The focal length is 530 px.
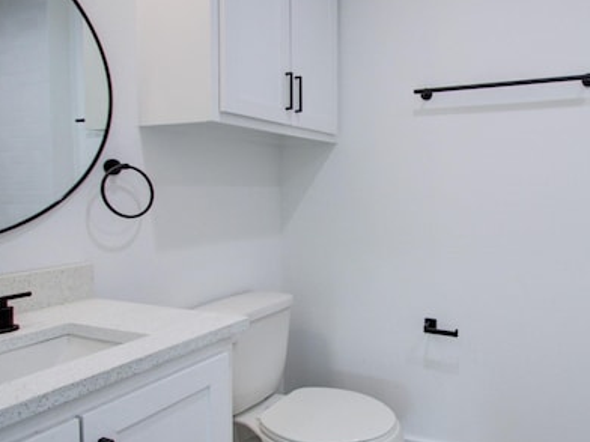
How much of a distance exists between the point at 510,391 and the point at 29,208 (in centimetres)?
175

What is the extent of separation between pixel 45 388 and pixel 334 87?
1724mm

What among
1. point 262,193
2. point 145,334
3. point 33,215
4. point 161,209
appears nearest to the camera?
point 145,334

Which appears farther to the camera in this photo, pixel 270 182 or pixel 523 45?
pixel 270 182

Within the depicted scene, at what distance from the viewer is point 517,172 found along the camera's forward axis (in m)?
1.94

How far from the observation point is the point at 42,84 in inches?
58.6

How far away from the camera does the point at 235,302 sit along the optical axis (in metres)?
1.98

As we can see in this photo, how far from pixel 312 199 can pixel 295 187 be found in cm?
10

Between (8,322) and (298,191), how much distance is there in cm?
142

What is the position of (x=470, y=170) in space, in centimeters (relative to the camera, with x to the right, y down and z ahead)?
(69, -20, 204)

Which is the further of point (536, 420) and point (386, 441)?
point (536, 420)

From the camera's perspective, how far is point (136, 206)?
1755mm

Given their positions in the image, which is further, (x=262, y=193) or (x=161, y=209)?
(x=262, y=193)

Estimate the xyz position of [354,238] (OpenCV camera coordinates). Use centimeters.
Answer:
(27, 8, 232)

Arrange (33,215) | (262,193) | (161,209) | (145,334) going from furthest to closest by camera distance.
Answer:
(262,193) → (161,209) → (33,215) → (145,334)

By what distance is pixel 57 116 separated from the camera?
5.00 feet

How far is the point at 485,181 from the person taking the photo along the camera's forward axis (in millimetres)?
2006

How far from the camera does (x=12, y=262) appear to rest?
55.8 inches

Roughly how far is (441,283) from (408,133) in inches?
25.0

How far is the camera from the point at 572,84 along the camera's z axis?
1829 millimetres

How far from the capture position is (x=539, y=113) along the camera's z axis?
1894 mm

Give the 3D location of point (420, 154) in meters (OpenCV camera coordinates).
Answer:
(0.52, -0.27, 2.15)

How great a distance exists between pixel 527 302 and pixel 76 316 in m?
1.54
